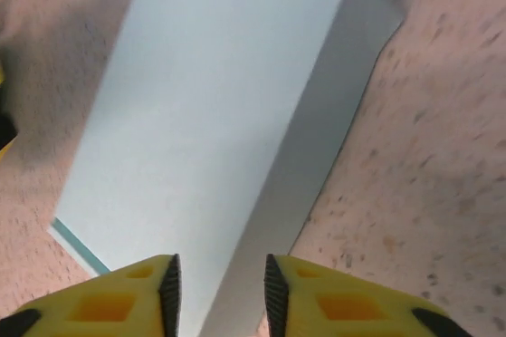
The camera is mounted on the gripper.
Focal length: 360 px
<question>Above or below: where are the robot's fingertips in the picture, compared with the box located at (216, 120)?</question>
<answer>below</answer>
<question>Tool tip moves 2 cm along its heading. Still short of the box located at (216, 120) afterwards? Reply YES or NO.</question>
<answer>YES</answer>
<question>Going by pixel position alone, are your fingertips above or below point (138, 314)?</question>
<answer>above</answer>
